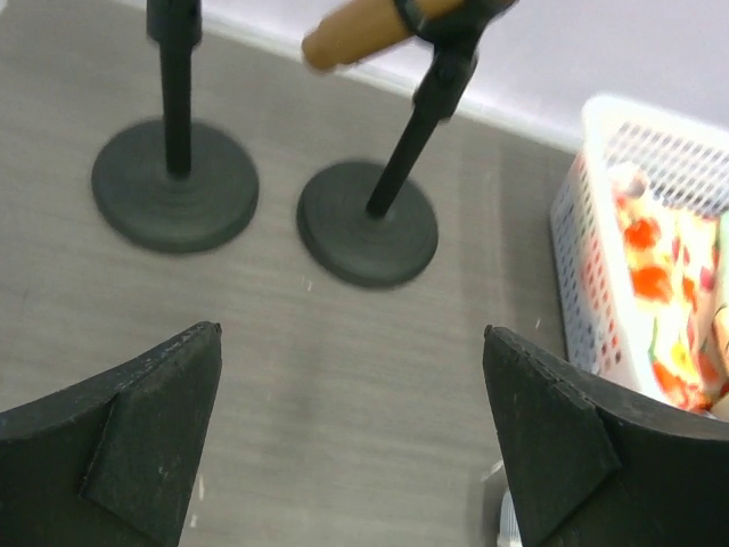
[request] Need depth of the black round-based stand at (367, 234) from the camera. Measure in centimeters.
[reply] 36.3cm.
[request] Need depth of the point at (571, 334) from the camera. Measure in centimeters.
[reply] 37.6cm.
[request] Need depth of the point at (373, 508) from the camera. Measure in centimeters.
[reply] 29.3cm.
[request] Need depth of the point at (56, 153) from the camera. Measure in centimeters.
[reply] 34.0cm.
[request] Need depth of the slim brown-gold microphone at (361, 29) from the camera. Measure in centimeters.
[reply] 25.5cm.
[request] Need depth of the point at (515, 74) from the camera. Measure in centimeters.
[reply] 48.6cm.
